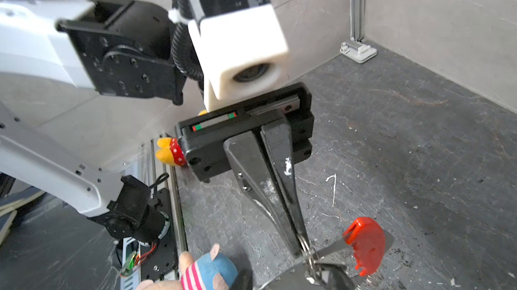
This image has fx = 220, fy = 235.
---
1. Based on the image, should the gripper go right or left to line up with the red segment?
right
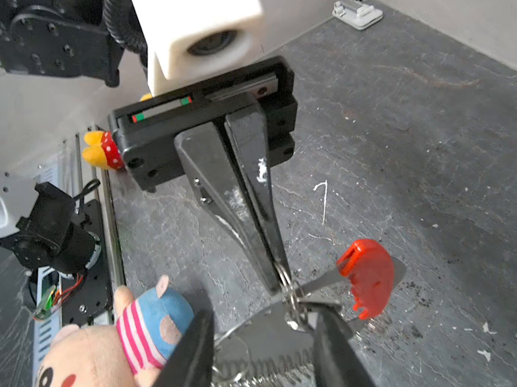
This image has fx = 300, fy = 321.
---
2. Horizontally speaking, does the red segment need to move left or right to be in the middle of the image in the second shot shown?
left
